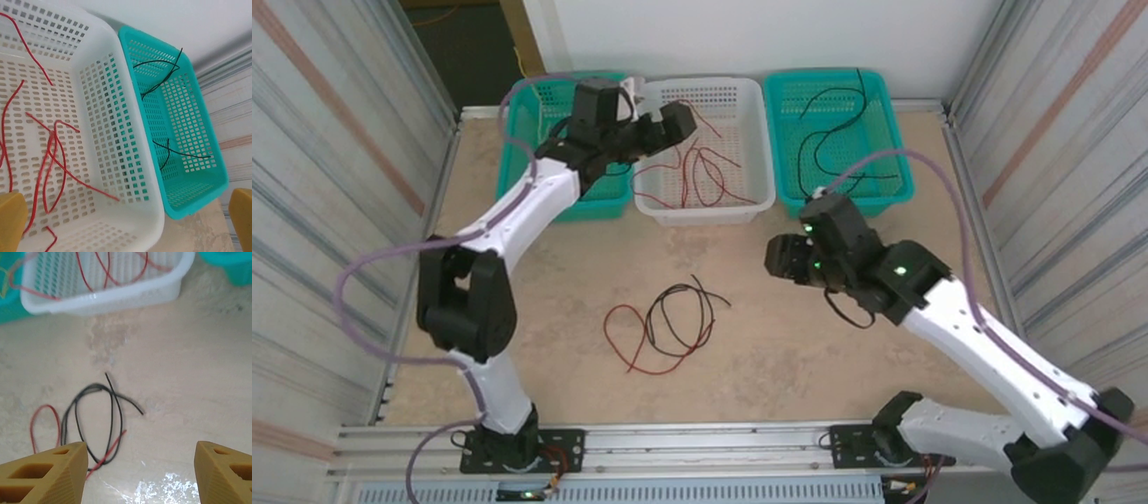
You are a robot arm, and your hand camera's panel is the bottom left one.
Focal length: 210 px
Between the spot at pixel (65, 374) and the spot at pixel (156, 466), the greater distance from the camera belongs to the spot at pixel (65, 374).
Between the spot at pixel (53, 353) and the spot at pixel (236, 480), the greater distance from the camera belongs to the spot at pixel (53, 353).
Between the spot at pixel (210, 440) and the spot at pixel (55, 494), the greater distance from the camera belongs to the spot at pixel (210, 440).
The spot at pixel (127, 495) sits 31.3 cm from the camera.
